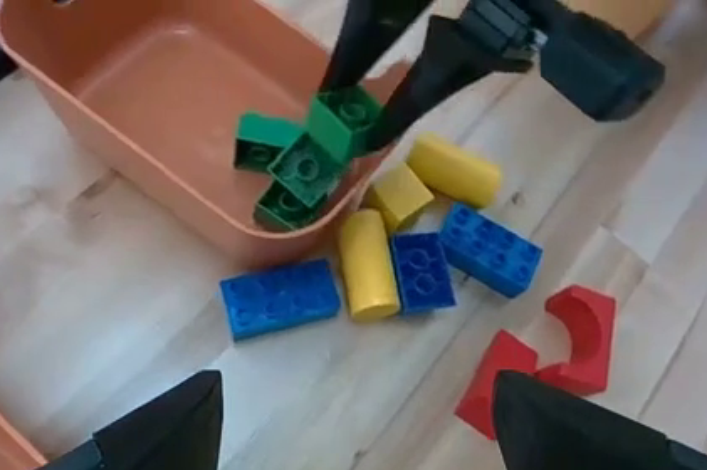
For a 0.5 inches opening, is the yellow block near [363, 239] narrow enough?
nope
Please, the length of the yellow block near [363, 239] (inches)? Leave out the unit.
2.5
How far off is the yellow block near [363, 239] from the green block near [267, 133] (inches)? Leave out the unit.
3.4
